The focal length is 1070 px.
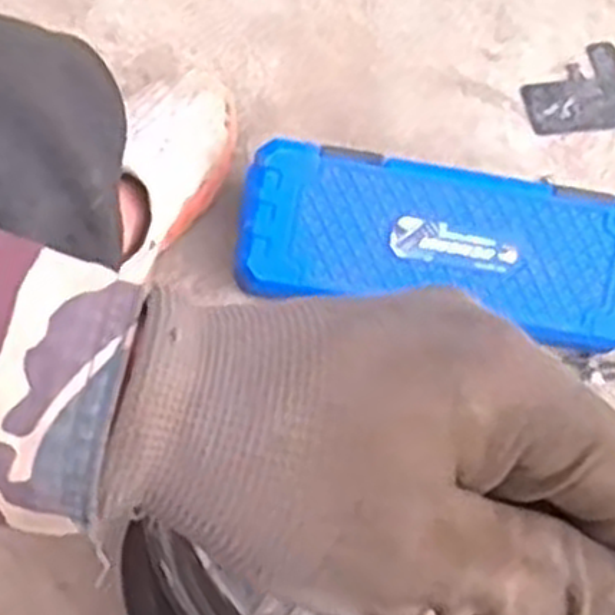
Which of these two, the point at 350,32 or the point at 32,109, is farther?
the point at 350,32

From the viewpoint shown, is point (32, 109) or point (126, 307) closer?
point (126, 307)

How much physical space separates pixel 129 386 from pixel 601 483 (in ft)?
0.353

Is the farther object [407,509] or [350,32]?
[350,32]

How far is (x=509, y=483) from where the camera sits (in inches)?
10.11

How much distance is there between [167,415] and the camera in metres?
0.236

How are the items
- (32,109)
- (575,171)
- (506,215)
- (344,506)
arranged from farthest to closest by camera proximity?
(575,171), (506,215), (32,109), (344,506)

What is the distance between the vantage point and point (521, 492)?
25.6 centimetres

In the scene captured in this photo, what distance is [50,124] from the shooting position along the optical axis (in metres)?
0.537

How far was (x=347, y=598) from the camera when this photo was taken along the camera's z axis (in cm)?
24.2

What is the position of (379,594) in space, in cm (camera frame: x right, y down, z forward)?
(1.5, 6.2, 24.0)

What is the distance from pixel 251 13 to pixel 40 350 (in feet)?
2.394

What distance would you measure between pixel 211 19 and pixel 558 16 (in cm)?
31.0

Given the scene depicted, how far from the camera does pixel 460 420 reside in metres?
0.243

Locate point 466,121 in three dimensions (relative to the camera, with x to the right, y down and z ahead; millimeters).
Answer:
(134, -159, 924)

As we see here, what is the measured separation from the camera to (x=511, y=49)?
3.131ft

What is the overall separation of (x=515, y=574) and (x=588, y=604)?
2.0 cm

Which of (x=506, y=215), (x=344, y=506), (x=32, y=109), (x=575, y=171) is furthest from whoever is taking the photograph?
(x=575, y=171)

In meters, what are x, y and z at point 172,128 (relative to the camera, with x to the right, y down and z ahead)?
(-0.100, -0.134, 0.790)

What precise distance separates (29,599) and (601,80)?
64.0 centimetres

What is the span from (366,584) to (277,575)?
1.9 cm

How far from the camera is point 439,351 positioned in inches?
9.57

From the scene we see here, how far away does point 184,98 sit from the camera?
81.4 cm
